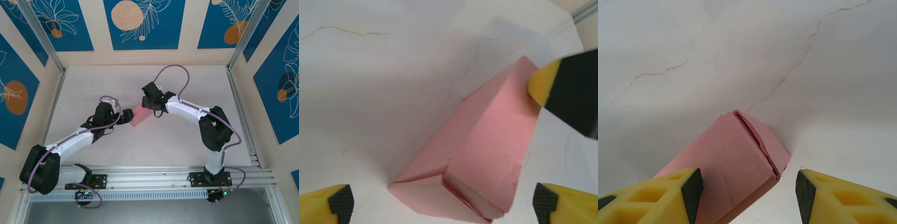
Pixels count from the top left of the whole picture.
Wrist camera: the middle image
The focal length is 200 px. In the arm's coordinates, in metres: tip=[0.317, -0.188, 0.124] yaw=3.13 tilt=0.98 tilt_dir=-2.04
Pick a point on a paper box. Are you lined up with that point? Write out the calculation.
Paper box: at (479, 146)
Where the gripper would land, going straight down: (377, 198)
Offset right in the image ≈ 0.028 m
Offset up in the image ≈ 0.027 m
Image right, in the arm's axes = (cos(yaw), sin(yaw)) = (cos(3.13), sin(3.13)) = (-1.000, 0.012)
Image up, in the arm's axes = (-sin(yaw), cos(yaw)) = (-0.012, -1.000)
Move = offset right * image right + offset up * image up = 0.028 * (-1.000, 0.012) + 0.027 * (-0.012, -1.000) = (-0.028, -0.027) m
Target = tip + move = (0.317, -0.188) + (-0.028, -0.027) = (0.289, -0.215) m
Length of the move = sqrt((-0.028)^2 + (-0.027)^2) = 0.039 m
Lined up (within 0.02 m)? 0.039 >= 0.02, so no
